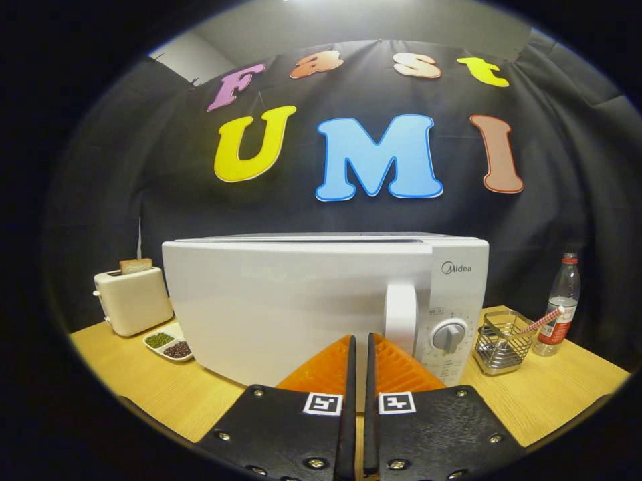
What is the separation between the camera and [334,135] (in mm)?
559

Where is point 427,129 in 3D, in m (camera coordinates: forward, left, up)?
(0.481, -0.274, 0.361)

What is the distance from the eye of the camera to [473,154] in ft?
1.463

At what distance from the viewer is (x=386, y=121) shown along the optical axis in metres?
0.517

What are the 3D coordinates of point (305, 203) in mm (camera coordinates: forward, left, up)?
(583, 43, 114)

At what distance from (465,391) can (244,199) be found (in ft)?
2.253

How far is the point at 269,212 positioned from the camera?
61.3 centimetres

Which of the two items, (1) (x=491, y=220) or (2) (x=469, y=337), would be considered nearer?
(2) (x=469, y=337)

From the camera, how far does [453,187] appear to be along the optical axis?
0.471 metres

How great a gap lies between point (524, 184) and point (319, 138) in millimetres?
619

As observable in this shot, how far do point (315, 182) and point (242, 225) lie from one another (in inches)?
10.38

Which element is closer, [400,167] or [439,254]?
[439,254]

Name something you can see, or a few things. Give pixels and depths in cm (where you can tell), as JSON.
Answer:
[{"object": "wire basket", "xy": [499, 345]}, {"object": "round dial", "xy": [449, 335], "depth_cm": 16.8}, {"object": "wooden bench", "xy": [546, 393]}, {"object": "cream toaster", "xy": [132, 299]}, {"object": "striped straw-like stick", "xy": [542, 321], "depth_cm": 16.1}, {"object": "white microwave", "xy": [305, 300]}]

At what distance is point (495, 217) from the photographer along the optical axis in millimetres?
441

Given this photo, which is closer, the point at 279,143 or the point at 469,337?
the point at 469,337

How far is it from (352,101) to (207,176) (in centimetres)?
55.4

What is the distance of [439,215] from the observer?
1.594ft

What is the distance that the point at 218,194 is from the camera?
66.0 centimetres
